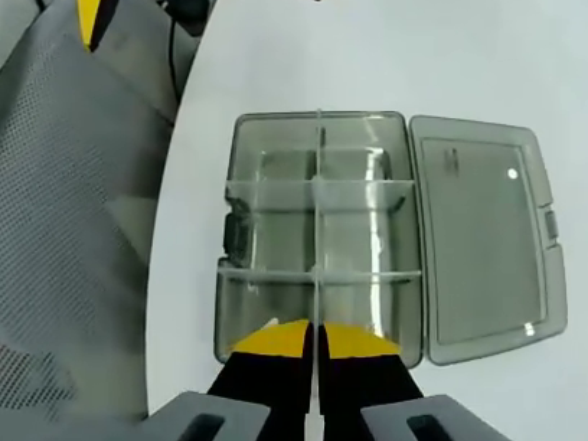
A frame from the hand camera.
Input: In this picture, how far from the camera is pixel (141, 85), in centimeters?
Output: I'd estimate 25.2 centimeters.
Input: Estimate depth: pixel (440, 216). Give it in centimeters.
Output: It's roughly 18.2 centimeters from the lens.
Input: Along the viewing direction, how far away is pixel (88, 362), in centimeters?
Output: The depth is 18.2 centimeters.
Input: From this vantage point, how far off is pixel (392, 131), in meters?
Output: That's 0.197 meters.
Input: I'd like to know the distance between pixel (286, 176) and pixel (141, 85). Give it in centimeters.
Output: roughly 17.5 centimeters
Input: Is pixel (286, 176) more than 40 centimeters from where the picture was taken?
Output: no
